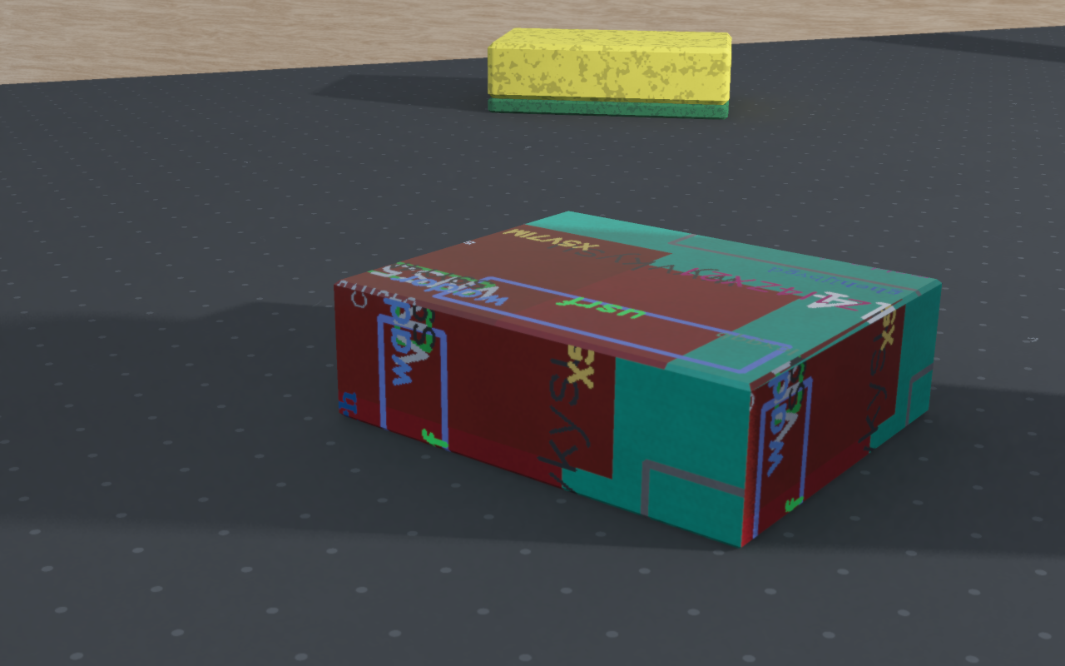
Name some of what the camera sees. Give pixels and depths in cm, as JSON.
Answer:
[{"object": "sponge", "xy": [611, 73], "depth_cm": 55.9}]

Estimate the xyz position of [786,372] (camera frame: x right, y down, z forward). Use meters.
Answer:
(0.038, 0.006, 0.198)

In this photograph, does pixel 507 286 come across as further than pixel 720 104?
No

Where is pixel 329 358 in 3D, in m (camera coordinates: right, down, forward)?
(-0.042, 0.005, 0.277)

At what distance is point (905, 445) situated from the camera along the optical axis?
236 mm

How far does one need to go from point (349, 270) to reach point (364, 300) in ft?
0.351

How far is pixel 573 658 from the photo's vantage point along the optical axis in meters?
0.171

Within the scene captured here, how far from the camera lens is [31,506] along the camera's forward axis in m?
0.211

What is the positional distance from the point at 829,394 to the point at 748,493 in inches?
1.03

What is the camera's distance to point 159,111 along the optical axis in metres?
0.568

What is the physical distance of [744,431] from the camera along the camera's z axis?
19.2cm

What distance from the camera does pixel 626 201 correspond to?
415mm

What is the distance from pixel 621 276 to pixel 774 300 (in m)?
0.029

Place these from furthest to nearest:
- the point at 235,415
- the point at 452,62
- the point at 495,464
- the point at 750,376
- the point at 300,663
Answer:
the point at 452,62 → the point at 235,415 → the point at 495,464 → the point at 750,376 → the point at 300,663

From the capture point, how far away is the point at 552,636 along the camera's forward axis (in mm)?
176

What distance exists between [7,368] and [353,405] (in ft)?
0.256

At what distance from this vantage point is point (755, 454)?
0.641 ft

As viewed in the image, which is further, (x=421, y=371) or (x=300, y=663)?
(x=421, y=371)
